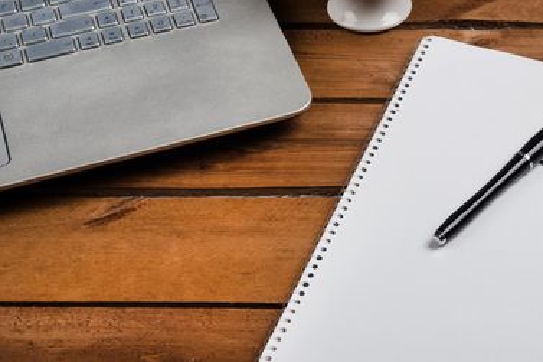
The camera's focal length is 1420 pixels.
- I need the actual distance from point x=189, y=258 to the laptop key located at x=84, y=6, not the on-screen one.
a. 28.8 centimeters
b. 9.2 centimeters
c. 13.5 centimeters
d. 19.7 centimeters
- d. 19.7 centimeters
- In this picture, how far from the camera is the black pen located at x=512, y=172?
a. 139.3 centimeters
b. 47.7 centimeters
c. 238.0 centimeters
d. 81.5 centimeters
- d. 81.5 centimeters
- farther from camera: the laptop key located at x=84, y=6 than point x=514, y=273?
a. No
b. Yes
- b. Yes
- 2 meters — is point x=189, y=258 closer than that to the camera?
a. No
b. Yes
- b. Yes
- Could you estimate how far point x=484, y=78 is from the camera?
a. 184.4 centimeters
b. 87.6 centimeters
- b. 87.6 centimeters
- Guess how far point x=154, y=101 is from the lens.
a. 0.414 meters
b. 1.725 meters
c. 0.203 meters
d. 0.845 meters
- d. 0.845 meters
